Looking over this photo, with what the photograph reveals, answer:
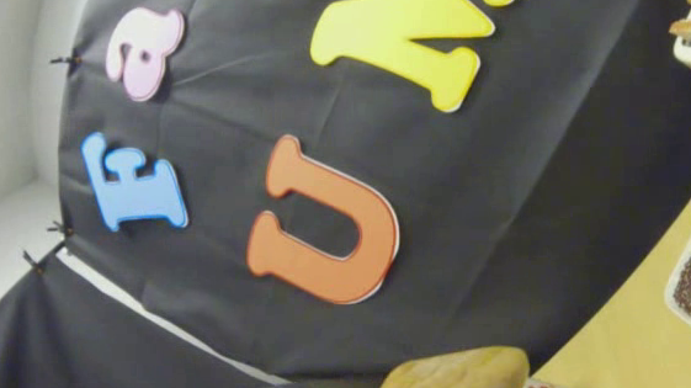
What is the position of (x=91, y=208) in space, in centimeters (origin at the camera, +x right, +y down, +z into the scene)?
(-73.5, 1.8, 97.0)

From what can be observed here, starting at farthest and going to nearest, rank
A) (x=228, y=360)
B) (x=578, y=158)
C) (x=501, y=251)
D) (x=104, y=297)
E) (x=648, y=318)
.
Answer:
(x=104, y=297) → (x=228, y=360) → (x=501, y=251) → (x=578, y=158) → (x=648, y=318)

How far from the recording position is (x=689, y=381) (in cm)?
25.4

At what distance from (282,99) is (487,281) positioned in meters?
0.523

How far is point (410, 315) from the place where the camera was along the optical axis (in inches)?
27.84

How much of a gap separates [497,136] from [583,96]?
0.511ft

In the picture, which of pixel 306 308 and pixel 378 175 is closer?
pixel 378 175

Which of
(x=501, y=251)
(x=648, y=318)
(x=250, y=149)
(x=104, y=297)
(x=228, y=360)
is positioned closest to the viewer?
(x=648, y=318)

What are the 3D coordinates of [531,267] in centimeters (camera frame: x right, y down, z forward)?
(31.2, 13.8, 60.7)

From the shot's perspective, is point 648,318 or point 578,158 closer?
point 648,318

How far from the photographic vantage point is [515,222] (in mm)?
602

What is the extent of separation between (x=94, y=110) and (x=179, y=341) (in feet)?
2.364

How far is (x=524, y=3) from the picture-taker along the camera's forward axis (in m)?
0.503

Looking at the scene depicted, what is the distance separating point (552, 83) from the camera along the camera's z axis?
523mm

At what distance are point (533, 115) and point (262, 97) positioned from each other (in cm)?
47.9

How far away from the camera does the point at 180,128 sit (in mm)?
808

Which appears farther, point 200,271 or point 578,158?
point 200,271

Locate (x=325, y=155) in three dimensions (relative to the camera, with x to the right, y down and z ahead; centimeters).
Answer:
(-3.6, -7.8, 71.0)

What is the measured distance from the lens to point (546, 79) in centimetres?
52.6

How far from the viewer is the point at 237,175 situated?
78.4 centimetres

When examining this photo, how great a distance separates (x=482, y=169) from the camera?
60.8 cm

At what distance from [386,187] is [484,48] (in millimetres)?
311

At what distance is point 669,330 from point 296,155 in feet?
2.212
